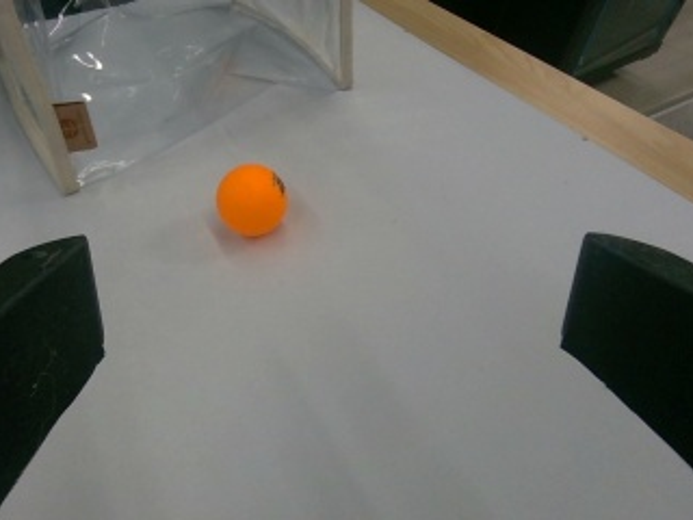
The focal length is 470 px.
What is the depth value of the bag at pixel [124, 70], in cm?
40.2 cm

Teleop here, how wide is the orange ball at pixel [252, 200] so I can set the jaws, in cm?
3.8 cm

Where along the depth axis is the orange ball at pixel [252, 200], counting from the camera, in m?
0.254 m

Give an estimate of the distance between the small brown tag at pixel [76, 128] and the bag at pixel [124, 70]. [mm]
149 mm

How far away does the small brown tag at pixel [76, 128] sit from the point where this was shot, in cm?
27.9 cm

